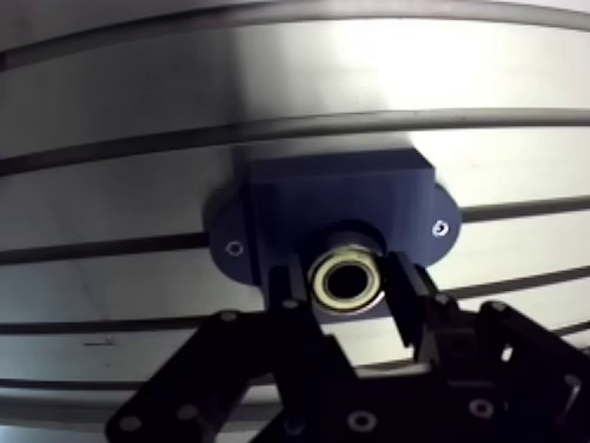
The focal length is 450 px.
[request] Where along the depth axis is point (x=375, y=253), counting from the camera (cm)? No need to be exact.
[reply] It's about 17 cm away.
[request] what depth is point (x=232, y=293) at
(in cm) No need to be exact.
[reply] Roughly 23 cm from the viewpoint.
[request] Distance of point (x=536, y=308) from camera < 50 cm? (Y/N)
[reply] Y.
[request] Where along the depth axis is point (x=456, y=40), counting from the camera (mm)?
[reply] About 176 mm from the camera.
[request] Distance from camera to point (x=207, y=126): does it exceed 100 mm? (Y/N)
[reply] Y.
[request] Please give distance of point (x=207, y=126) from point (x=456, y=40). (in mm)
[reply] The distance is about 115 mm.
